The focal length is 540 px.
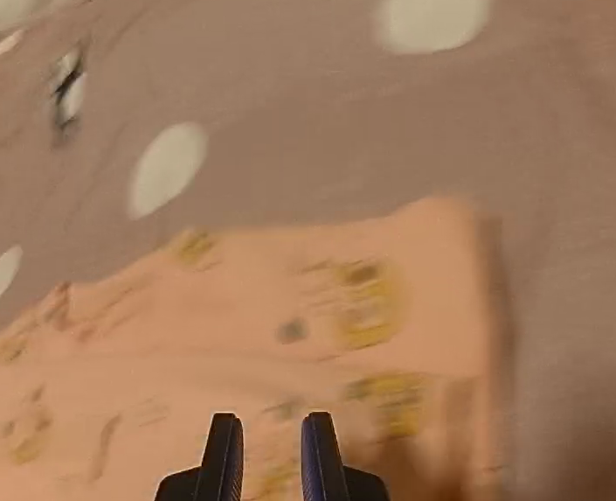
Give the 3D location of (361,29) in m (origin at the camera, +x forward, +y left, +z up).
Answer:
(0.300, -0.032, 0.131)

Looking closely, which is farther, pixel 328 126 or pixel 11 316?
pixel 11 316

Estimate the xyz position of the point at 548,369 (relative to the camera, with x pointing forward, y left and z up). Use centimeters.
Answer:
(14.4, -7.1, -3.3)

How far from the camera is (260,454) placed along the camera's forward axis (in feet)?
0.56

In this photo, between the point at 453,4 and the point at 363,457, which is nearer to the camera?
the point at 363,457

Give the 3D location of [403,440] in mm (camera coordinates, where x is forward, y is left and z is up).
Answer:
(143, -27, -52)

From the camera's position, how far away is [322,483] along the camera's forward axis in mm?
90

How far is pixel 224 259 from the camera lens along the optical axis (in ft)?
0.81

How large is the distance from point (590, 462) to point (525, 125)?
14.3 centimetres

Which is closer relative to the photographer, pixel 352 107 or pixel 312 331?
pixel 312 331

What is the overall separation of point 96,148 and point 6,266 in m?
0.13

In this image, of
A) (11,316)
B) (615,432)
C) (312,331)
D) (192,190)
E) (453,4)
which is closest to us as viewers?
(615,432)

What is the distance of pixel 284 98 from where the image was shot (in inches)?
12.22

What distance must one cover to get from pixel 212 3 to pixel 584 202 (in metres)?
0.30

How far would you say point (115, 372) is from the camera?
0.24 metres

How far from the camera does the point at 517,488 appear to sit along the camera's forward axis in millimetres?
128

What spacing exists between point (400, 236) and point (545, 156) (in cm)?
7.3

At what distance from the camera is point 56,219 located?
396mm

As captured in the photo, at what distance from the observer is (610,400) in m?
0.13

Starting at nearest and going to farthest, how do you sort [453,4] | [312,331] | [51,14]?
[312,331]
[453,4]
[51,14]

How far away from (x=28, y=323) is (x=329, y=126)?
9.12 inches

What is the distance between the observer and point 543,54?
23.0cm

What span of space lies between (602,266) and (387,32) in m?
0.19
